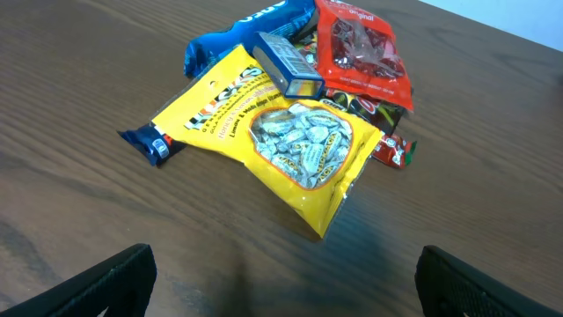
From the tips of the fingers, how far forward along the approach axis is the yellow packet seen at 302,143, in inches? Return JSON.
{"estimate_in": 5.3}
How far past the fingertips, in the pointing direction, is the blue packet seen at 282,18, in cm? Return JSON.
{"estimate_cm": 26.7}
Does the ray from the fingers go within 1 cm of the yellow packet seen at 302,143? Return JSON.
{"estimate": false}
